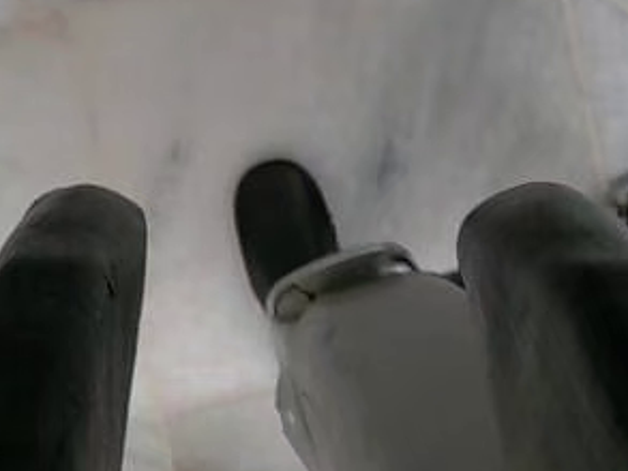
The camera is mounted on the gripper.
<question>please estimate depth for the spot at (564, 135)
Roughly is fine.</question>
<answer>0.64m</answer>
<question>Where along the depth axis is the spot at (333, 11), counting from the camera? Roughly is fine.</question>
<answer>0.61m</answer>
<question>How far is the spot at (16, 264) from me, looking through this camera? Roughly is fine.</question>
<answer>0.08m</answer>
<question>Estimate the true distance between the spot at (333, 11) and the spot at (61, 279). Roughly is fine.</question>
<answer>0.56m</answer>
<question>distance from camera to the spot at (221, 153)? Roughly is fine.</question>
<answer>0.63m</answer>
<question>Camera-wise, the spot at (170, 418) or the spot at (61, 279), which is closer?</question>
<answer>the spot at (61, 279)</answer>
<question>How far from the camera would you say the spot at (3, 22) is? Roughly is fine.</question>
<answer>0.60m</answer>
